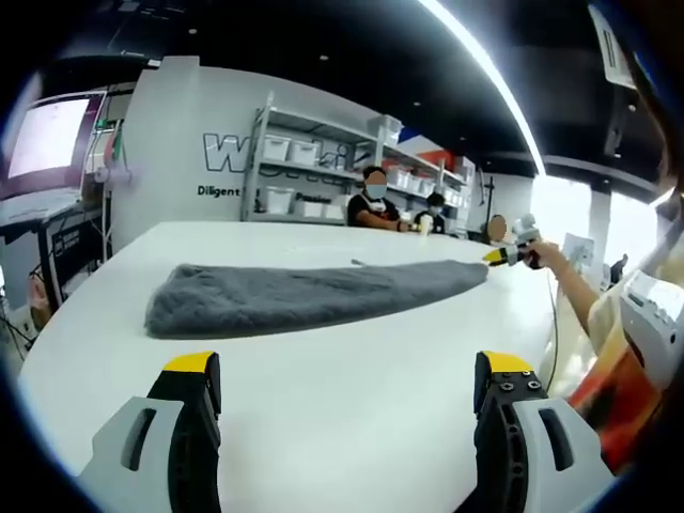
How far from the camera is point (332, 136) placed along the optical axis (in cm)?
276.2

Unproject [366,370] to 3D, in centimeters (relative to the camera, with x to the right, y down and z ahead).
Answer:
(1.7, 9.9, 17.9)

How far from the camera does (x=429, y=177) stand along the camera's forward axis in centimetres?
435.8

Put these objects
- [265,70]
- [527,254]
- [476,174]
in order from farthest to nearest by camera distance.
[476,174]
[265,70]
[527,254]

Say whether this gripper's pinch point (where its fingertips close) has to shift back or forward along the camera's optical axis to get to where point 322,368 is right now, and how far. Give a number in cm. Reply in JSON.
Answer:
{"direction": "forward", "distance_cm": 5.1}

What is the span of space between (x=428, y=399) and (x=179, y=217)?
281.9 centimetres

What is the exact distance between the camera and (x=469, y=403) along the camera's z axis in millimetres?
136

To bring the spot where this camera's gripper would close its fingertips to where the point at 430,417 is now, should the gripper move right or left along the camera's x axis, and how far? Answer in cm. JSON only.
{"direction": "right", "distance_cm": 6.4}

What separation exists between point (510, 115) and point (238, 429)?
432.8cm

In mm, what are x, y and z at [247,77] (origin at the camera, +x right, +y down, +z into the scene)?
(-1255, -2265, 2007)

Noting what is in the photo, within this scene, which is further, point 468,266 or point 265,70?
point 265,70

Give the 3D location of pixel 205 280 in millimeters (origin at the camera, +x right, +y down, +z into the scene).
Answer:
(-187, 33, 259)

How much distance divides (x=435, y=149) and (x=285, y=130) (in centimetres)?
341.9

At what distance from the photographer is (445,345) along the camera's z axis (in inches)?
8.84

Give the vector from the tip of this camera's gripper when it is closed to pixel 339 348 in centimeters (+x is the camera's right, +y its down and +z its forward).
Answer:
(-0.4, 4.0, 8.2)

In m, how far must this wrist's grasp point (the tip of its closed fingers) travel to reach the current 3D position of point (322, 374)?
0.07

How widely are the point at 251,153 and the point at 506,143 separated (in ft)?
15.47

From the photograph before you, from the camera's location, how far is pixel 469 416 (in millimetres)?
121

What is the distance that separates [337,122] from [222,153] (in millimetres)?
1674

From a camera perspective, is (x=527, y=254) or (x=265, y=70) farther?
(x=265, y=70)

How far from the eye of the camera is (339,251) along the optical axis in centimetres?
64.8

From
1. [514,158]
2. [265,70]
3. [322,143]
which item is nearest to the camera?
[265,70]

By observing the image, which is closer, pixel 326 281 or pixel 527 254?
pixel 326 281

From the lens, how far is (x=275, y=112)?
6.287 ft

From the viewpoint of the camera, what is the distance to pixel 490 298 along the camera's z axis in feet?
1.30

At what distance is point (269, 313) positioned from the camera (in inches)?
8.46

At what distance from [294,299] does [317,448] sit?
0.17 meters
